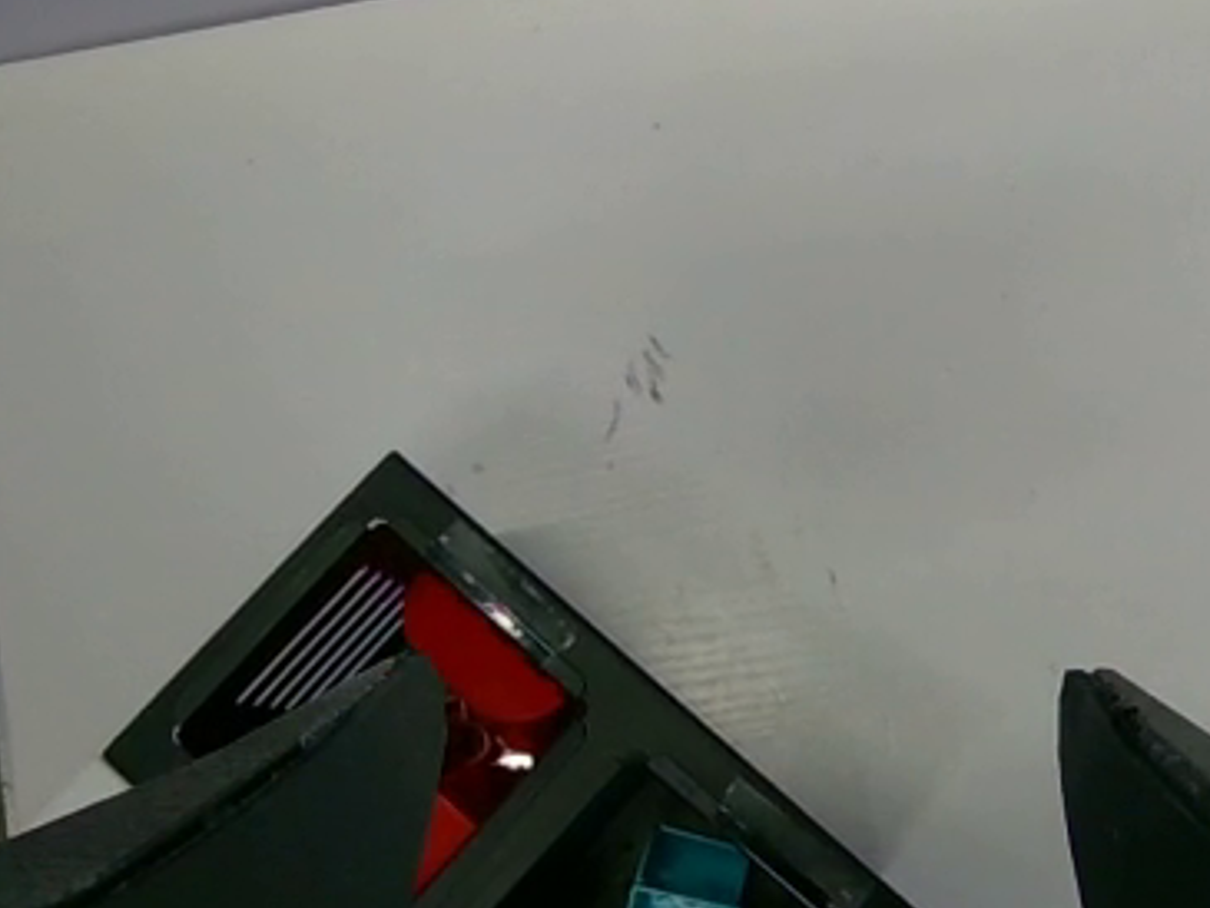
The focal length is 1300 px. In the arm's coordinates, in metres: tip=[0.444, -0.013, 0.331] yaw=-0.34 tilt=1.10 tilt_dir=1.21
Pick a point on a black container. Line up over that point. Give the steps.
Black container: at (598, 763)
Going straight down, the gripper lands at: (758, 760)
Gap right in the picture ≈ -0.041 m
Gap up in the picture ≈ -0.002 m
Picture right, in the arm's axes = (cos(yaw), sin(yaw)) = (cos(-0.34), sin(-0.34)) = (0.943, -0.333)
Picture up, in the arm's axes = (-sin(yaw), cos(yaw)) = (0.333, 0.943)
Move = gap right * picture right + gap up * picture up = -0.041 * (0.943, -0.333) + (-0.002) * (0.333, 0.943) = (-0.039, 0.012) m
Goal = tip + move = (0.444, -0.013) + (-0.039, 0.012) = (0.405, -0.001) m
Distance to move = sqrt((-0.039)^2 + 0.012^2) = 0.041 m
Lined up before moving (within 0.02 m)? 0.041 >= 0.02, so no
